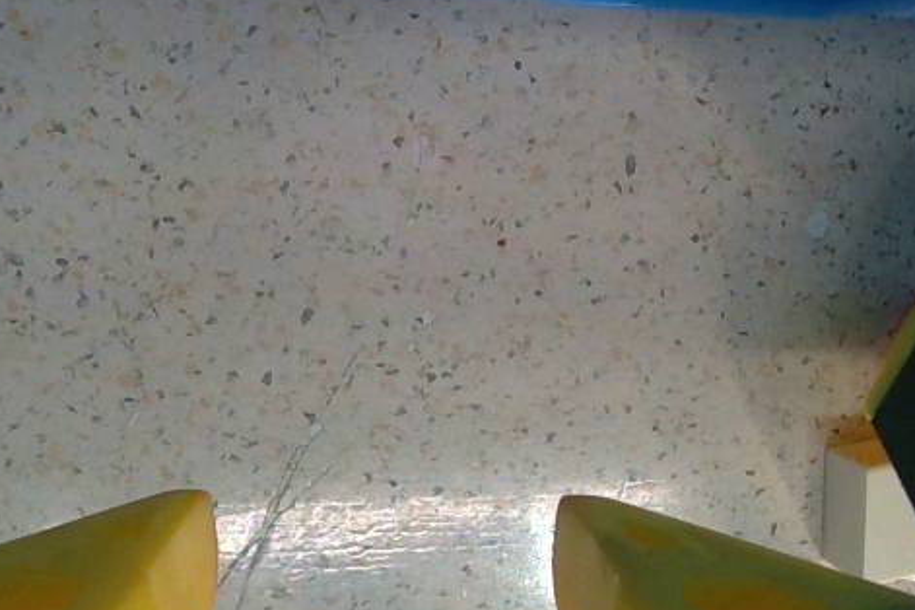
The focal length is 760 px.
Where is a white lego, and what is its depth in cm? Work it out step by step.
Location: (869, 504)
Endpoints: (825, 454), (903, 579)
Apparent span = √((903 - 825)² + (579 - 454)²) = 147 px
Real span ≈ 4.2 cm
Depth = focal length × real span / apparent span = 760 × 4.2 / 147 = 21.7 cm
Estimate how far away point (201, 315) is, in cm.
18.6
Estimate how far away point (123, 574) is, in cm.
6.8
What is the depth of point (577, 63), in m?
0.196
